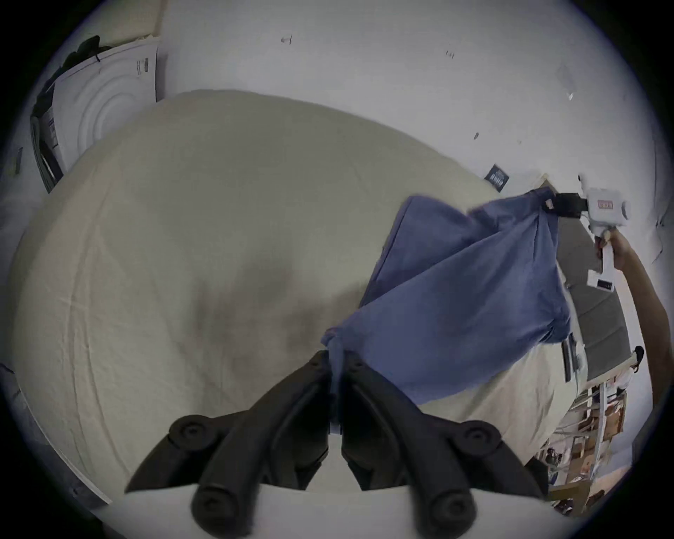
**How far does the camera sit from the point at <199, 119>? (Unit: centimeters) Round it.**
approx. 32 cm

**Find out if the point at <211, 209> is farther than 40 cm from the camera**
nope

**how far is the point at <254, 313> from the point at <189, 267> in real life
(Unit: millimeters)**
approx. 83 mm

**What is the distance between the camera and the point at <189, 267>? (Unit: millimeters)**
approx. 161 mm

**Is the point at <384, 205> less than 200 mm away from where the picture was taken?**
nope

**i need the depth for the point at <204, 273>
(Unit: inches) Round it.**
approx. 6 in

